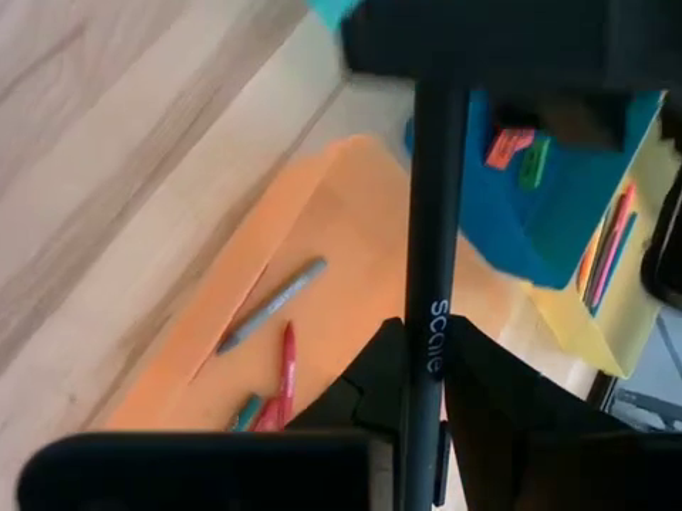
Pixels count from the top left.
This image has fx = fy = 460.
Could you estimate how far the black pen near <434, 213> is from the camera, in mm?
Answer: 87
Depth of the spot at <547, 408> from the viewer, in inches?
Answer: 2.4
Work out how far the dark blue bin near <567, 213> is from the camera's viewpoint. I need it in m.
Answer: 0.414
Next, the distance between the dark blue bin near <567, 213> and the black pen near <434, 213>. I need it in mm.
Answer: 381
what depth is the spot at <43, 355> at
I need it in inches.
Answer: 9.1
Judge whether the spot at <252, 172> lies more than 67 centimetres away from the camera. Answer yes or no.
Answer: No.
